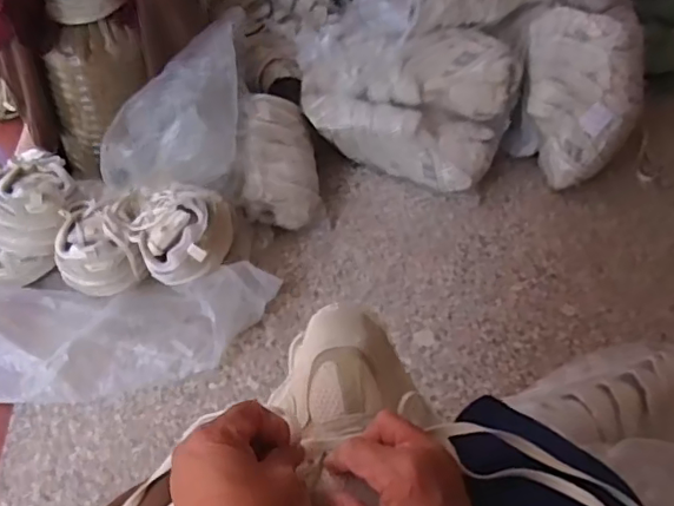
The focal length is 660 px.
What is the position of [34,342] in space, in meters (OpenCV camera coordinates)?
(-0.461, 0.137, 0.962)

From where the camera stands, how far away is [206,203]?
3.201ft

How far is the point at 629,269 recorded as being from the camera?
3.890 ft

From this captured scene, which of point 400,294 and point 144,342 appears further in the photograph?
point 400,294

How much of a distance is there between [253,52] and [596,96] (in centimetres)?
65.1

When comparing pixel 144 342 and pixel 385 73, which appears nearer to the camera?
pixel 144 342

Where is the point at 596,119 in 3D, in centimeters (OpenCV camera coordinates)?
(45.8, -23.6, 122.1)

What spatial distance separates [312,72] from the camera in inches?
49.31

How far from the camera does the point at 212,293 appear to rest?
994 mm

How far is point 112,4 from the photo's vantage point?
1.021m

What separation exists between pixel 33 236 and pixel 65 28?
0.334 meters

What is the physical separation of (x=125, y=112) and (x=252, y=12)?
47.8cm

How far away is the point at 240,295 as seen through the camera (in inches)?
41.00

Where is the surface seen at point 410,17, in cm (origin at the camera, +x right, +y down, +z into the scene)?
(12.9, -42.2, 120.0)

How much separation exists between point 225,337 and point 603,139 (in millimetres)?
766

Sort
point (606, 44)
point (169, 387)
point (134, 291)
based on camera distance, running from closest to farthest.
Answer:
1. point (169, 387)
2. point (134, 291)
3. point (606, 44)

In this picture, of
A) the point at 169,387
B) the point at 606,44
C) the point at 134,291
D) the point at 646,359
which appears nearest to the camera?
the point at 646,359

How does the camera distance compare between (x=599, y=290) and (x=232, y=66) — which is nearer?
(x=232, y=66)

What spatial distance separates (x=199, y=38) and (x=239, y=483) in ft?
2.846

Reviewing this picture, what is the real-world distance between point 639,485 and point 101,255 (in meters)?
0.737

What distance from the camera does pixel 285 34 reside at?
131.9 centimetres

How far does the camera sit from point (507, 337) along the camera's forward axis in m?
1.069

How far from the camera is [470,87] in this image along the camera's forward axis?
1.214 m
